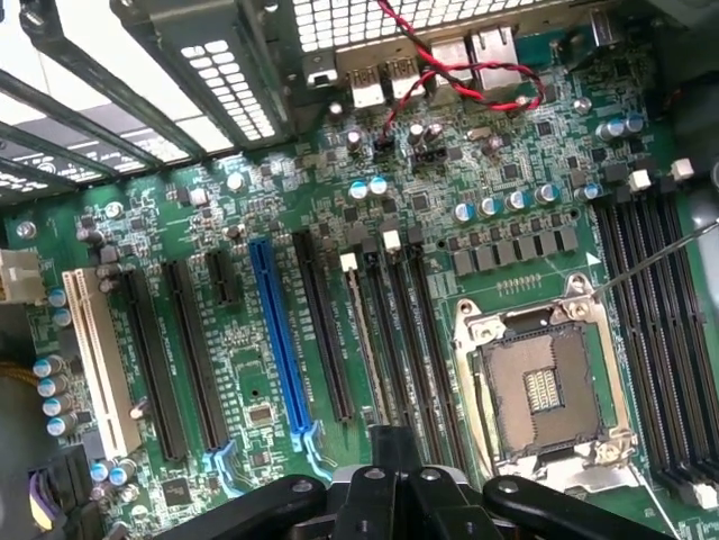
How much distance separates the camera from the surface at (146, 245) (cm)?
20.9 cm.
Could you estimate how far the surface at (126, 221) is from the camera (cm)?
20.8 cm.
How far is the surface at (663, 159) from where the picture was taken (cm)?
21.4 cm.
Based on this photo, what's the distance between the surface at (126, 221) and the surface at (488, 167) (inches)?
6.9 in.
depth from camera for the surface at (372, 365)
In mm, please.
211 mm.
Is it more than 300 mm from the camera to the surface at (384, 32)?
No.
